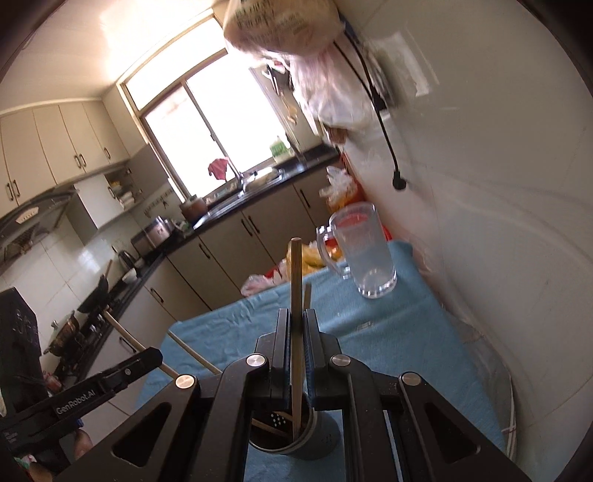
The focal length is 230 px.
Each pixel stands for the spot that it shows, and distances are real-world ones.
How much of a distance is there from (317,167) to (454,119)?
112.2 centimetres

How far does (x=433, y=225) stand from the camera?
45.5 cm

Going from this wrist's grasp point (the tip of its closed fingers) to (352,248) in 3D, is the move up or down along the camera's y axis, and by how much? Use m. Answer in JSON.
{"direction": "up", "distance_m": 0.049}

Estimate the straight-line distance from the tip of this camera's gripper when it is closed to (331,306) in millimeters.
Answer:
307

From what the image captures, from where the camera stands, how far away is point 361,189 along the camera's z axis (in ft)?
3.68

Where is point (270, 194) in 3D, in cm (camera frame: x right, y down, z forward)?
(-13.7, -38.1, 136.0)

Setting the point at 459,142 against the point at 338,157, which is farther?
the point at 338,157

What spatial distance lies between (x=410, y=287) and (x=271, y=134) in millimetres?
1765

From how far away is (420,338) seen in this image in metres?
0.28

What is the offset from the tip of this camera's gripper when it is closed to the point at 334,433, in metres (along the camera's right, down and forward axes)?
(0.049, 0.172, 0.076)

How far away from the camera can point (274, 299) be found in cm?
52.5

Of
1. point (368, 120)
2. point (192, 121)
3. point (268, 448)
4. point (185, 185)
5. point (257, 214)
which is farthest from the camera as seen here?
point (185, 185)

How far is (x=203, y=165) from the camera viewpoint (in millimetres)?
1847

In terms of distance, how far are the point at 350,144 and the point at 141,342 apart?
1.51 metres

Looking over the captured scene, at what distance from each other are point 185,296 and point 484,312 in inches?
69.98

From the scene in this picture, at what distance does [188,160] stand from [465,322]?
2224 millimetres

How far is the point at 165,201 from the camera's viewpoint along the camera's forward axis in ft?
6.21

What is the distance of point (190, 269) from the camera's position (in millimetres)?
1627

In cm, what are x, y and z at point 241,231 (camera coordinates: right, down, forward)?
(-33.7, -16.3, 148.1)

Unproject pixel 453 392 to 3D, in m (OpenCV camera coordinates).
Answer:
(0.195, 0.165, 0.187)

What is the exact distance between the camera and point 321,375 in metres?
0.07

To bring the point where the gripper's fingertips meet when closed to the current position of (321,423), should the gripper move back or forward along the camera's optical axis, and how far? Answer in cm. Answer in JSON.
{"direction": "forward", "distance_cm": 5.5}

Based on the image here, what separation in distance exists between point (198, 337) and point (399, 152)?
0.68 meters

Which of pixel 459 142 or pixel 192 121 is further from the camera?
pixel 192 121

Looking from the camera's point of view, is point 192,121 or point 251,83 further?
point 192,121

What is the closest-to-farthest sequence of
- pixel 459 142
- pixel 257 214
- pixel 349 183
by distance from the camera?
pixel 459 142 < pixel 349 183 < pixel 257 214

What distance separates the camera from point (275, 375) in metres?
0.07
